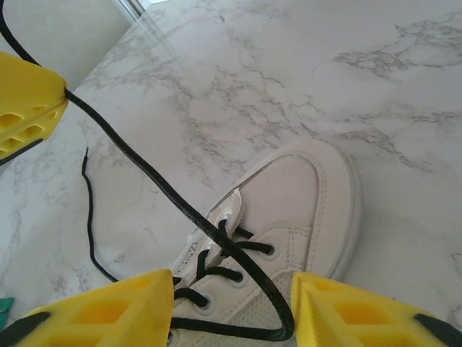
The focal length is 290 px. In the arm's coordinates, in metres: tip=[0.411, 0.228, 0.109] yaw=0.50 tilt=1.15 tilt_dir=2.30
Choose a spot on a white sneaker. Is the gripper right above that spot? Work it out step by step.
White sneaker: at (297, 202)
Spot straight below the gripper: (274, 310)
Error right in the picture ≈ 0.016 m
Error up in the picture ≈ 0.052 m
Picture right, in the arm's axes = (cos(yaw), sin(yaw)) = (cos(0.50), sin(0.50)) = (0.878, 0.479)
Picture up, in the arm's axes = (-sin(yaw), cos(yaw)) = (-0.479, 0.878)
Move = error right · picture right + error up · picture up = 0.016 · (0.878, 0.479) + 0.052 · (-0.479, 0.878) = (-0.011, 0.053) m
New position = tip + move = (0.411, 0.228) + (-0.011, 0.053) = (0.400, 0.281) m
Length of the move = √((-0.011)² + 0.053²) = 0.054 m
Lined up (within 0.02 m)? 0.054 ≥ 0.02, so no
